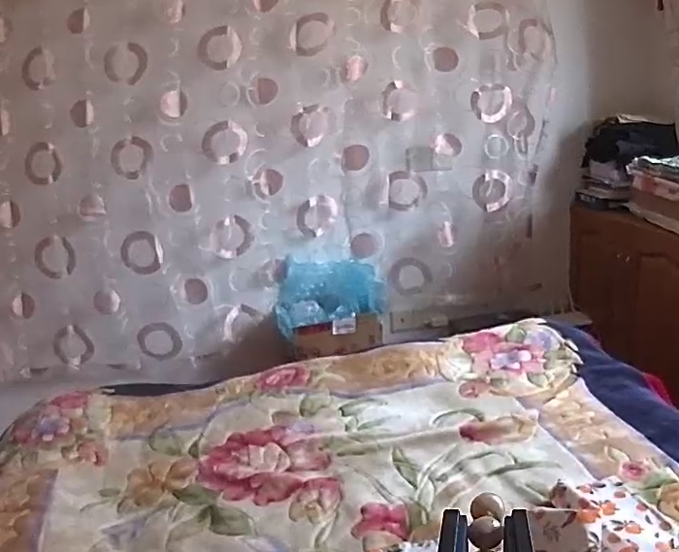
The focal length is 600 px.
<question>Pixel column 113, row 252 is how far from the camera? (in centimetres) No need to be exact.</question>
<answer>It's 196 cm away.</answer>
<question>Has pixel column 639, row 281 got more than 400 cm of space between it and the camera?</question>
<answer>no</answer>
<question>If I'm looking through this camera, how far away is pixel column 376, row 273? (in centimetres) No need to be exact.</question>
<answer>Its depth is about 216 cm.</answer>
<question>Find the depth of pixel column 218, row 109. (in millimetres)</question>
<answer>Roughly 1921 mm.</answer>
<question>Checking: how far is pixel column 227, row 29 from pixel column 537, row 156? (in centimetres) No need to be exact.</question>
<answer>I get 122 cm.</answer>
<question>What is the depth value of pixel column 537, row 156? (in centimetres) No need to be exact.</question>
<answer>Pixel column 537, row 156 sits about 214 cm away.</answer>
